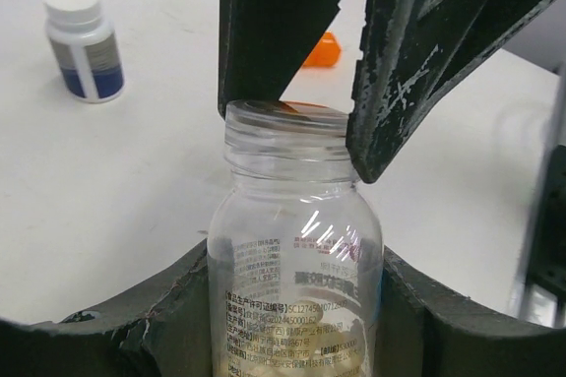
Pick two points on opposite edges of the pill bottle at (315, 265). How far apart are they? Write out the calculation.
True size ~ 4.7 cm
Endpoints: (209, 265), (381, 265)
Size in pixels = 381 - 209 = 172 px
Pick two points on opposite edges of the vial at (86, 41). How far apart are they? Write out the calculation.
True size ~ 4.9 cm
Endpoints: (54, 52), (113, 32)
Size in pixels = sqrt((113 - 54)**2 + (52 - 32)**2) = 62 px
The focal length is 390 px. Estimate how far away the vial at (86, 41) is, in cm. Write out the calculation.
Depth = focal length * true size / size in pixels = 390 * 4.9 / 62 = 30.8 cm
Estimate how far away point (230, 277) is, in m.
0.099
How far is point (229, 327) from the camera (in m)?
0.101
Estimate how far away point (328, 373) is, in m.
0.099
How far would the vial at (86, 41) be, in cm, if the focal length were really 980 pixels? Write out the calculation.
Depth = focal length * true size / size in pixels = 980 * 4.9 / 62 = 77.5 cm
